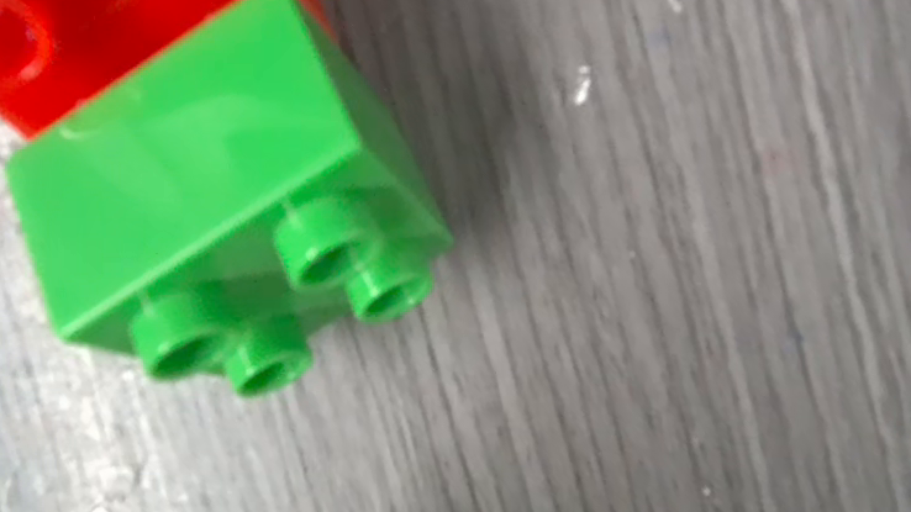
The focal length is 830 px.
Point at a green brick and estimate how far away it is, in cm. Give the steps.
Position in the image: (230, 215)
Edge pixels: (127, 76), (310, 359)
Size in the image = √((310 − 127)² + (359 − 76)²) = 337 px
Real size ≈ 3.1 cm
Depth = focal length × real size / size in the image = 830 × 3.1 / 337 = 7.6 cm
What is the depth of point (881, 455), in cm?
11.0
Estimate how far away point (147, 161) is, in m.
0.074
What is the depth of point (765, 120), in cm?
10.6
